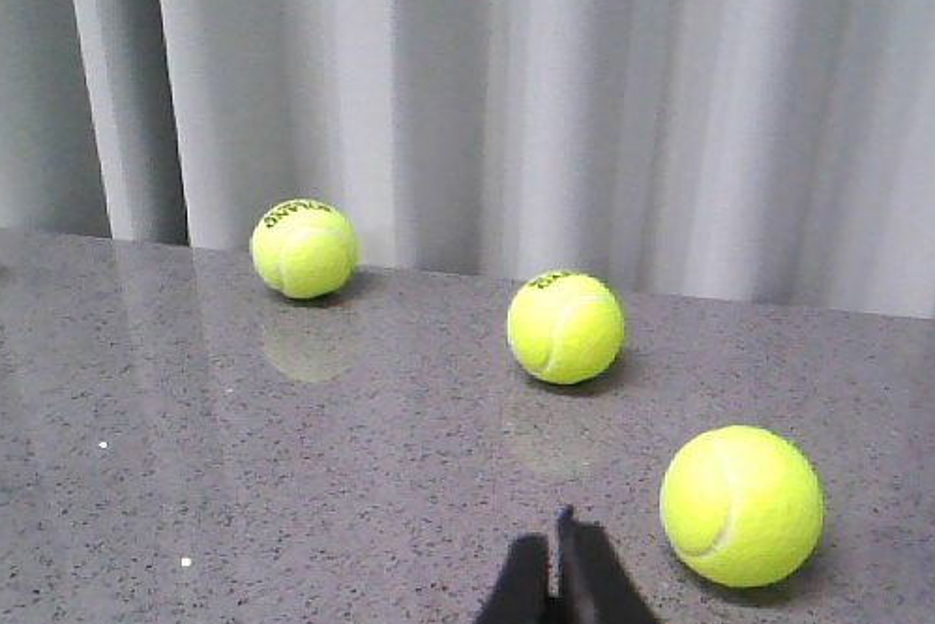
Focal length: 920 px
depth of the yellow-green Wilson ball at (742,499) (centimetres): 36.5
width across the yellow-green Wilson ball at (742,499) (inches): 2.6
